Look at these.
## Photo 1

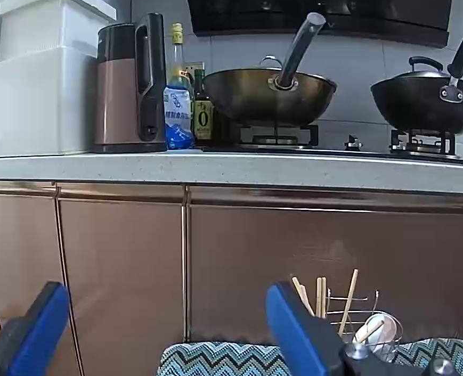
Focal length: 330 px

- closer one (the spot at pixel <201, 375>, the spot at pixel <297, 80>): The spot at pixel <201, 375>.
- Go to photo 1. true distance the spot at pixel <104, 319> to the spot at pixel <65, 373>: 24.3 cm.
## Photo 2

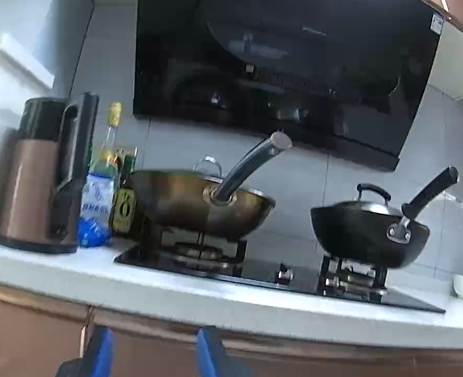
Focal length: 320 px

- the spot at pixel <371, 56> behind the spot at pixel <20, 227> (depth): 34.7 cm.
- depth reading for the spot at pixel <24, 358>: 35.5 cm.
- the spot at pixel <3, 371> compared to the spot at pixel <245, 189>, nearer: The spot at pixel <3, 371>.
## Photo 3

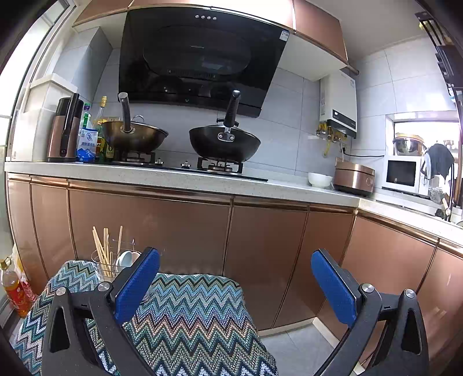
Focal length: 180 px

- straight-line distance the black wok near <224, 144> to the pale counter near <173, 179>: 26.7 cm.
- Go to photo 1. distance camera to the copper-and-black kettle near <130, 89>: 56.2 cm.
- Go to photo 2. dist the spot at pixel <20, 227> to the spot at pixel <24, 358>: 21.0 cm.
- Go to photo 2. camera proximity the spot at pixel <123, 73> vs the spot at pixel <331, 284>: The spot at pixel <331, 284>.
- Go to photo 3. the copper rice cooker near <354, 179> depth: 101.5 cm.
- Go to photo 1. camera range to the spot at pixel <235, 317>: 55.7 cm.
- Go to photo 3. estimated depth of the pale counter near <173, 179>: 47.6 cm.
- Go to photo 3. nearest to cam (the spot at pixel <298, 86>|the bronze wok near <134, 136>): The bronze wok near <134, 136>.
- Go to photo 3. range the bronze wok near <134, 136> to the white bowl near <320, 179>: 108.3 cm.
